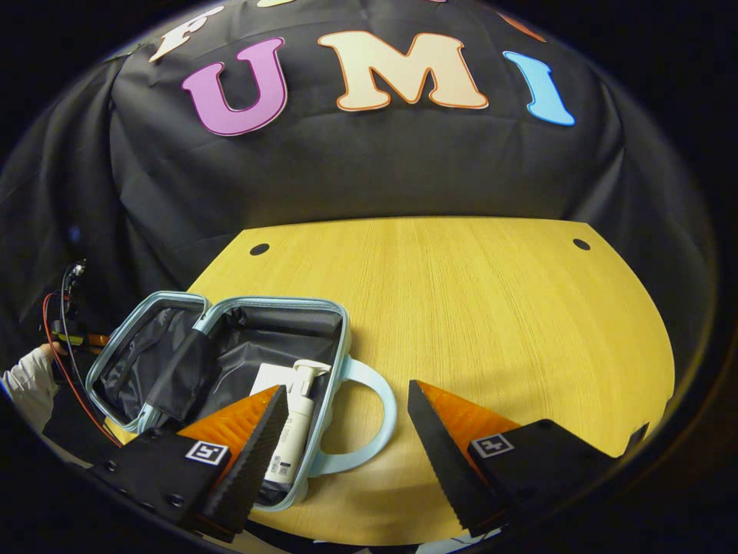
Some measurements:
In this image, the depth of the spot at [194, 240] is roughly sixty-four centimetres.
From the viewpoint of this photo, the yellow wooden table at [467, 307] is thirty-nine centimetres away.
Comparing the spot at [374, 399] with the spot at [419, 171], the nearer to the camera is the spot at [374, 399].
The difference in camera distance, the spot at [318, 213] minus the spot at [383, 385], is thirty-six centimetres.
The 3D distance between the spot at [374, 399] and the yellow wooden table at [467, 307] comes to twenty-three centimetres.
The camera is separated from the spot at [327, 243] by fifty-eight centimetres.
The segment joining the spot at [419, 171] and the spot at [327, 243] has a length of thirty centimetres.
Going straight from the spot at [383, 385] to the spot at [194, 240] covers seventy-five centimetres.
